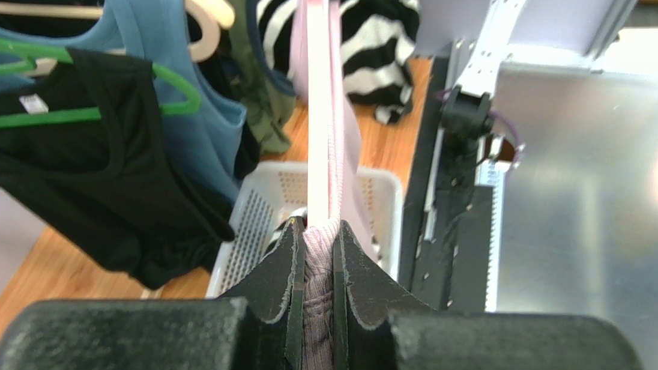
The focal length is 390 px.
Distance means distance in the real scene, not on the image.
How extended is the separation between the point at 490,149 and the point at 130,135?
615mm

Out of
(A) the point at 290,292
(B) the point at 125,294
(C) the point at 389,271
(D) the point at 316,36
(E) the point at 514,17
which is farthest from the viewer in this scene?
(B) the point at 125,294

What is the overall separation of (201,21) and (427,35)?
0.69m

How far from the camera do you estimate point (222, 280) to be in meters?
0.59

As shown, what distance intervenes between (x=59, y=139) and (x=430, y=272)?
556 mm

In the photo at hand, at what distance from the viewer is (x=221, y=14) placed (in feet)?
1.36

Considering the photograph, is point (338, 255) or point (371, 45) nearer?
point (338, 255)

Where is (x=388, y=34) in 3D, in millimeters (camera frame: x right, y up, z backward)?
(112, 284, -733)

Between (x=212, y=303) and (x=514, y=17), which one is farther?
(x=514, y=17)

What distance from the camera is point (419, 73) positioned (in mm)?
891

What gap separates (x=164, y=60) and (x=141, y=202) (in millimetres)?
222

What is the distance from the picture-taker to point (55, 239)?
0.78 metres

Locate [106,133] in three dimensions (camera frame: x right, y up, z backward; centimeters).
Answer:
(-24.2, 5.6, -41.7)

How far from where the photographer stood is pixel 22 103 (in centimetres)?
37.9

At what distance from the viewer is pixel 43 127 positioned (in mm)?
418

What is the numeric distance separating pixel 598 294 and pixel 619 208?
6.52 inches

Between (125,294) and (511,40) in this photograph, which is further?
(511,40)

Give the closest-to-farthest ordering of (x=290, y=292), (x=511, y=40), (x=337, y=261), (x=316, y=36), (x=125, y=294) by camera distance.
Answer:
(x=290, y=292)
(x=337, y=261)
(x=316, y=36)
(x=125, y=294)
(x=511, y=40)

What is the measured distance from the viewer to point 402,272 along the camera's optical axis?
65.5 centimetres

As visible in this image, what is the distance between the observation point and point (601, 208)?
66.3 centimetres

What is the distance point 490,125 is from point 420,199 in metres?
0.18

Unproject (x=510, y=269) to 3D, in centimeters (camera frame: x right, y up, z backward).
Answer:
(29.2, -13.6, -63.1)

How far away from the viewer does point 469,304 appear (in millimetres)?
610
